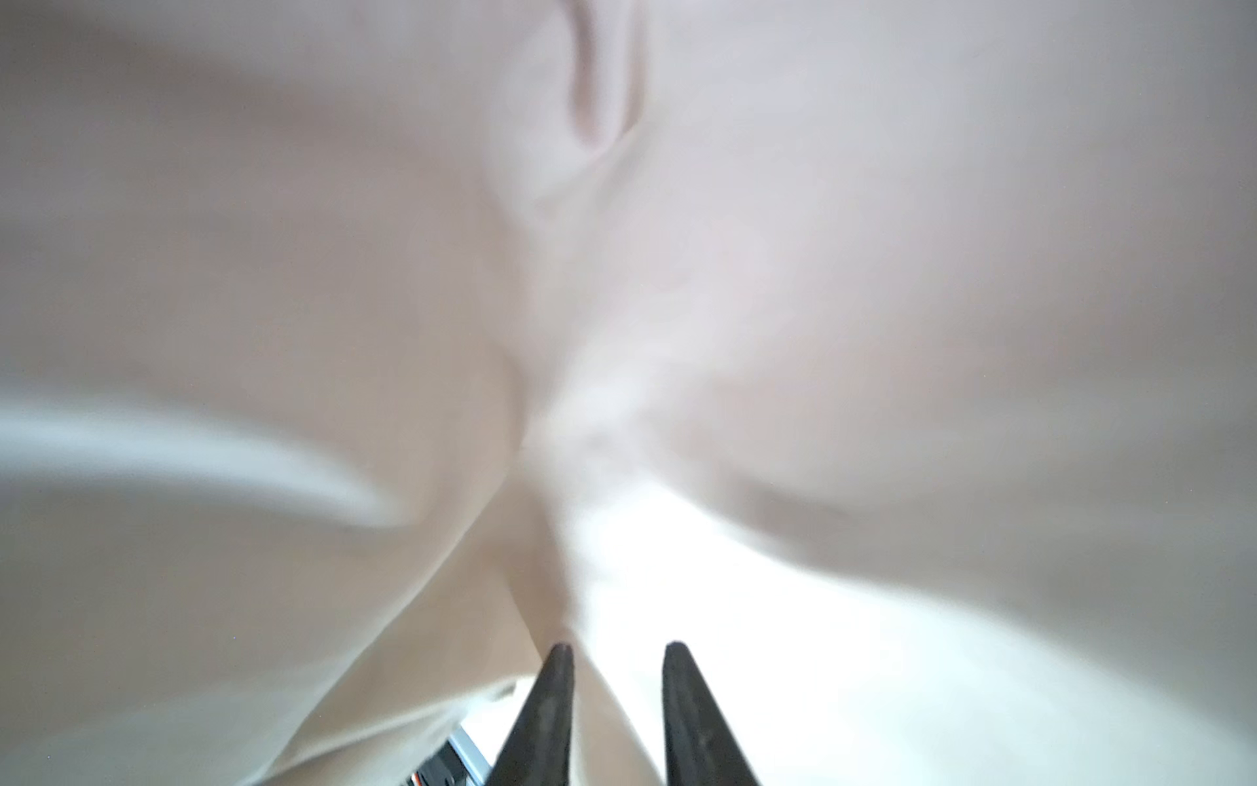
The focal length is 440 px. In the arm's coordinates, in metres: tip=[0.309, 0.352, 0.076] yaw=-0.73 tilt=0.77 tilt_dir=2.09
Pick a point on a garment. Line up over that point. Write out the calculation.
Garment: at (897, 271)
Spot straight below the gripper: (740, 552)
Gap right in the picture ≈ 0.033 m
Gap up in the picture ≈ 0.077 m
Picture right, in the arm's axes = (cos(yaw), sin(yaw)) = (cos(-0.73), sin(-0.73)) = (0.745, -0.667)
Picture up, in the arm's axes = (-sin(yaw), cos(yaw)) = (0.667, 0.745)
Move = gap right × picture right + gap up × picture up = 0.033 × (0.745, -0.667) + 0.077 × (0.667, 0.745) = (0.076, 0.035) m
Target = tip + move = (0.309, 0.352) + (0.076, 0.035) = (0.385, 0.387) m
Distance to move = √(0.076² + 0.035²) = 0.084 m
Lined up before moving (within 0.02 m)? 0.084 ≥ 0.02, so no
